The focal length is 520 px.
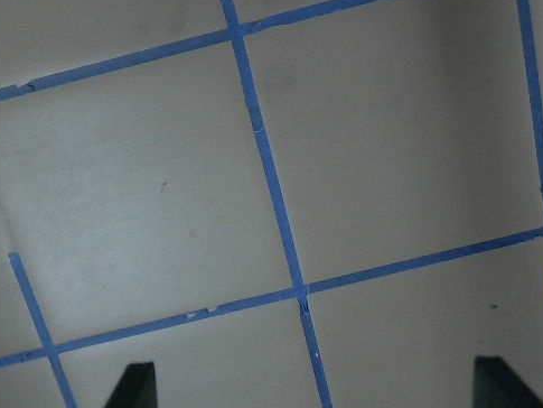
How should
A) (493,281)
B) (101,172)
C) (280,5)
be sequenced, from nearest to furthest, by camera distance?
(280,5) → (101,172) → (493,281)

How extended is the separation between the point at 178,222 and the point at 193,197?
0.03m

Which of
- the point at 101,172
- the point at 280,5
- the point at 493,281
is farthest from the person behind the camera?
the point at 493,281

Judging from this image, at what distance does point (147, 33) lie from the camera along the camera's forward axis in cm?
42.6

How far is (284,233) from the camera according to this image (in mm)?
475

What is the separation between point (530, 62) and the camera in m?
0.44

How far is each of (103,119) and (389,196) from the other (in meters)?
0.26

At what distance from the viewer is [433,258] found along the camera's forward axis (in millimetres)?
484

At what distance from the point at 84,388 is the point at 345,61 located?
39.6 centimetres

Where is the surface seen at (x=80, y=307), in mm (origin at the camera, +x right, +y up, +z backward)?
(-179, -97, -492)

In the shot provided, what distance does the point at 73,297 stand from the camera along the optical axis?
1.605ft

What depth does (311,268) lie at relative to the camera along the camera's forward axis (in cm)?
48.5

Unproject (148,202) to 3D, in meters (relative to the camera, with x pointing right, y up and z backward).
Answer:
(-0.110, 0.002, -0.466)

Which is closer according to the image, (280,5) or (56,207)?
(280,5)

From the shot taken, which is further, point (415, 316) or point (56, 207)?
point (415, 316)

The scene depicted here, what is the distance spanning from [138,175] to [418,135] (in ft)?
0.81

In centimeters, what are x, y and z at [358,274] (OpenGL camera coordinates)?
(8.1, -6.5, -48.7)

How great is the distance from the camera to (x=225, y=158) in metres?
0.46

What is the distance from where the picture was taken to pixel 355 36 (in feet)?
1.41

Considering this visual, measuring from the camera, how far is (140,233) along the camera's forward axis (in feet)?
1.55

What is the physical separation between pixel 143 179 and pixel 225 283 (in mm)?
121

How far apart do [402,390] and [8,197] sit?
413 mm

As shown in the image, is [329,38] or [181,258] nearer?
[329,38]
